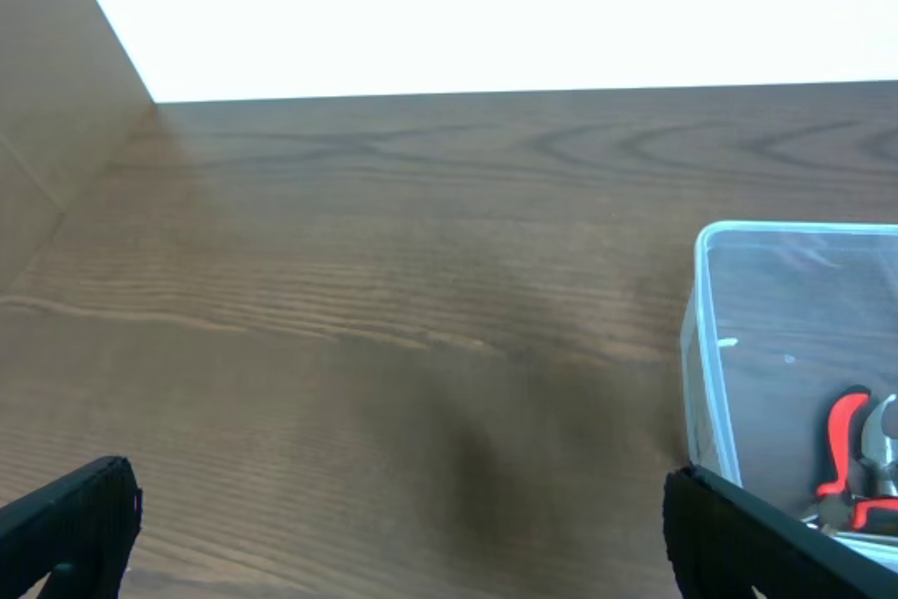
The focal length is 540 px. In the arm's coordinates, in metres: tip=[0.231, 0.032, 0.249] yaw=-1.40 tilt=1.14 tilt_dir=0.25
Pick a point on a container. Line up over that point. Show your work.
Container: pixel (807, 321)
Where the gripper would land: below the image
Error right in the image ~ 0.250 m
Error up in the image ~ 0.193 m
Image right, in the arm's axes = (cos(yaw), sin(yaw)) = (cos(-1.40), sin(-1.40)) = (0.170, -0.985)
Image up, in the arm's axes = (-sin(yaw), cos(yaw)) = (0.985, 0.170)
Move = error right * image right + error up * image up = 0.250 * (0.170, -0.985) + 0.193 * (0.985, 0.170) = (0.233, -0.213) m
New position = tip + move = (0.231, 0.032) + (0.233, -0.213) = (0.464, -0.181) m
Length of the move = sqrt(0.233**2 + (-0.213)**2) = 0.316 m
Lined up before the move (within 0.02 m)? 0.316 >= 0.02, so no
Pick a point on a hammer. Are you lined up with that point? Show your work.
Hammer: pixel (888, 451)
Where the gripper would land: below the image
Error right in the image ~ 0.244 m
Error up in the image ~ 0.092 m
Image right, in the arm's axes = (cos(yaw), sin(yaw)) = (cos(-1.40), sin(-1.40)) = (0.170, -0.985)
Image up, in the arm's axes = (-sin(yaw), cos(yaw)) = (0.985, 0.170)
Move = error right * image right + error up * image up = 0.244 * (0.170, -0.985) + 0.092 * (0.985, 0.170) = (0.132, -0.225) m
New position = tip + move = (0.231, 0.032) + (0.132, -0.225) = (0.363, -0.193) m
Length of the move = sqrt(0.132**2 + (-0.225)**2) = 0.261 m
Lined up (within 0.02 m)? 0.261 >= 0.02, so no
